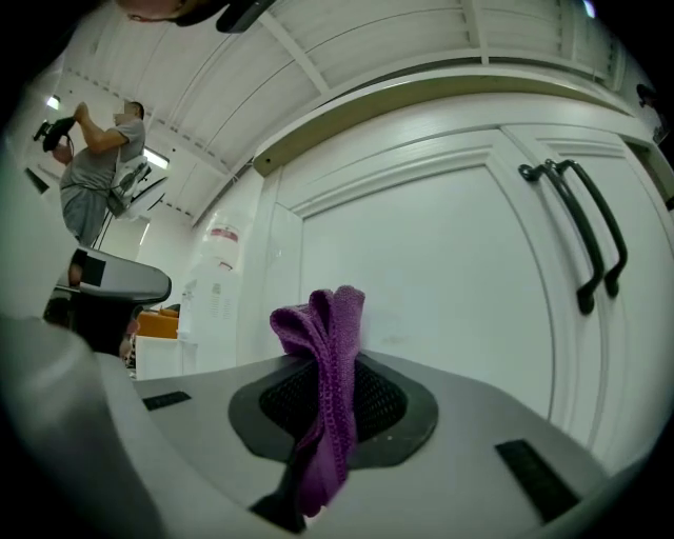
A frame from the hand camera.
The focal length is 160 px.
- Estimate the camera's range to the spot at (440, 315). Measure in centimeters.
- The range from the camera to the spot at (440, 315) is 8.8 centimeters.
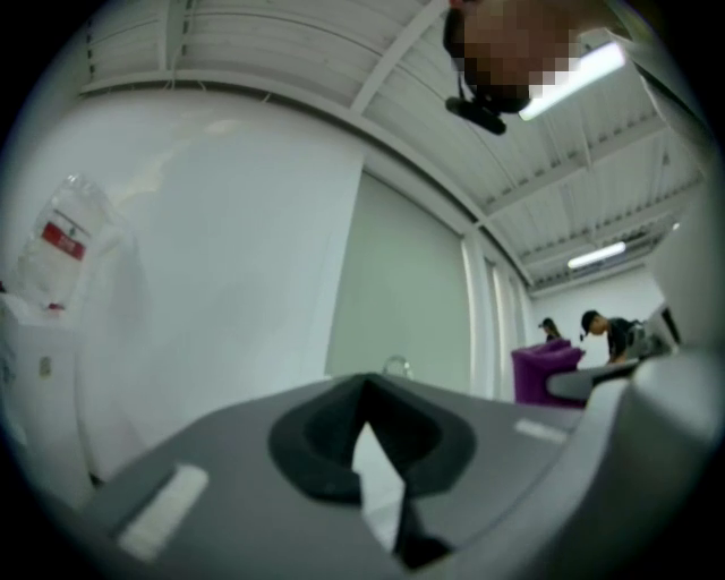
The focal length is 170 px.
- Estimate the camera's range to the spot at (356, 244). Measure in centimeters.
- The range from the camera to the spot at (356, 244) is 109.2 centimeters.
